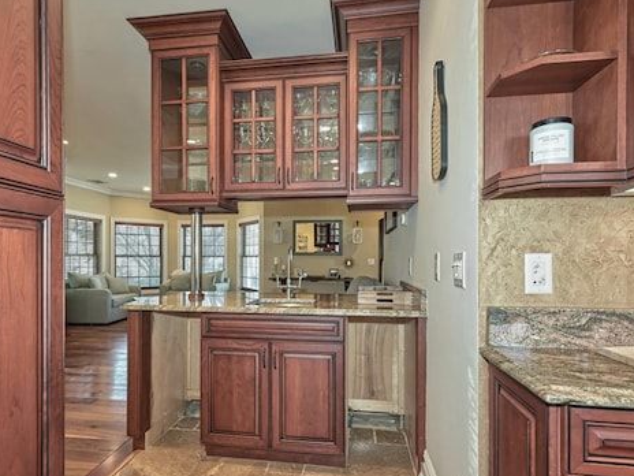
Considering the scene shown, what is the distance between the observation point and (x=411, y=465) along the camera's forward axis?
2321 millimetres

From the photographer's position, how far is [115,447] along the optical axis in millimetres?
2459

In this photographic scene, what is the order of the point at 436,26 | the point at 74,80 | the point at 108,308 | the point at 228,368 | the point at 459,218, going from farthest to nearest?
the point at 108,308, the point at 74,80, the point at 228,368, the point at 436,26, the point at 459,218

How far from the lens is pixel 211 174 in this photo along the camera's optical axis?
257 cm

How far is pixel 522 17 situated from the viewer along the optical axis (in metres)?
1.31

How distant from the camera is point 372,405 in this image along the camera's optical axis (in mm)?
2820

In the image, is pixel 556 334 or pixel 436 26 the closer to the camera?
pixel 556 334

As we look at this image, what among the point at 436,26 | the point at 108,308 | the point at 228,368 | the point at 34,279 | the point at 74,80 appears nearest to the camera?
the point at 34,279

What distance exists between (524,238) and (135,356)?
2.20 meters

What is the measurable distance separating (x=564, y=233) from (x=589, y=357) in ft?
1.20

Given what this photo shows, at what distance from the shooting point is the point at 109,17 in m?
2.40

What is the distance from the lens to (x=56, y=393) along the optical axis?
1055mm

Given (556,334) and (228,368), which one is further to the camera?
(228,368)

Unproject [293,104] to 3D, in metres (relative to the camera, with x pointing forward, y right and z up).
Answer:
(2.60, -0.16, 0.85)

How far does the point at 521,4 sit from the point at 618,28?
300 mm

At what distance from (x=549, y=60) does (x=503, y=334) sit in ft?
2.59

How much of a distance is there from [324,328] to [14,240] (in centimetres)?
162

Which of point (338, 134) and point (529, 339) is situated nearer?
point (529, 339)

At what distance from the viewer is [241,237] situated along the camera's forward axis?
329 inches

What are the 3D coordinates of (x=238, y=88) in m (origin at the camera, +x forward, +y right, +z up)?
(2.64, -0.52, 0.98)

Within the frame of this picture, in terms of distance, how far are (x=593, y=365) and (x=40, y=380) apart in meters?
1.42

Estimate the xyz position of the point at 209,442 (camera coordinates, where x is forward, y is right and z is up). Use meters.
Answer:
(2.32, -0.62, -1.18)

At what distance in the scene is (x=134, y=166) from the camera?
633 cm
